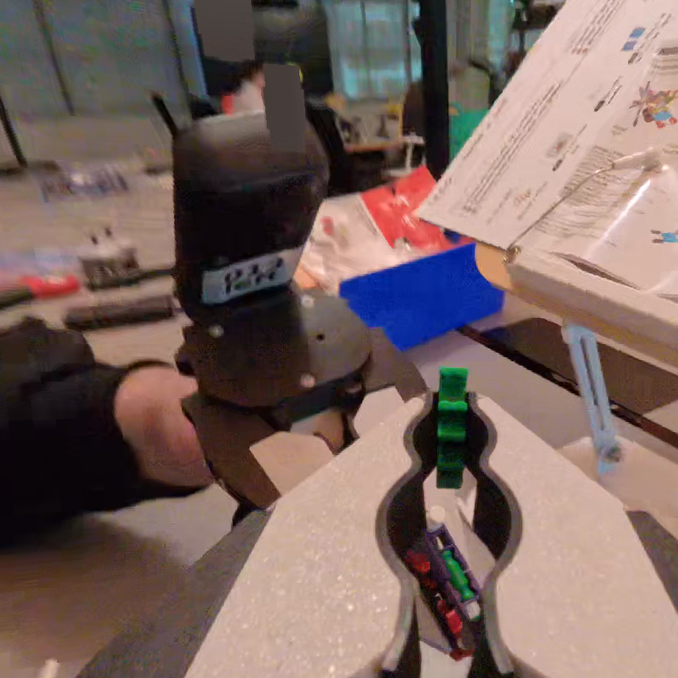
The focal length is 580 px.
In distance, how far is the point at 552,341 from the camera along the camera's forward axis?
0.65 metres

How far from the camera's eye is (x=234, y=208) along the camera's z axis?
196mm

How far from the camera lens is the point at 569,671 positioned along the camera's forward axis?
0.192 feet

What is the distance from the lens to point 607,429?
39.1 cm

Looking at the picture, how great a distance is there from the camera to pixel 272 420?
0.750 ft

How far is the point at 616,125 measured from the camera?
34.4cm

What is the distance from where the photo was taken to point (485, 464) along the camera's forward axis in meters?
0.10

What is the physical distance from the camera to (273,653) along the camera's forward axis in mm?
67

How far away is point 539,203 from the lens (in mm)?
374

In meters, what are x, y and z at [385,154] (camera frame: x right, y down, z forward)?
(0.367, -1.118, 3.996)
